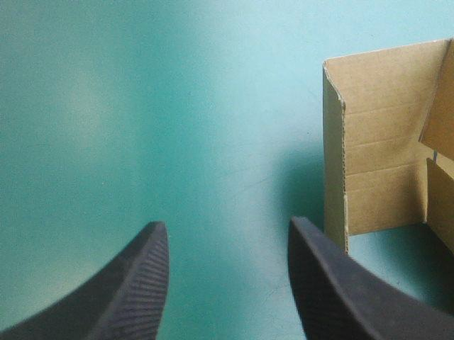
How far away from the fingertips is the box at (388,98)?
roughly 21.4 centimetres
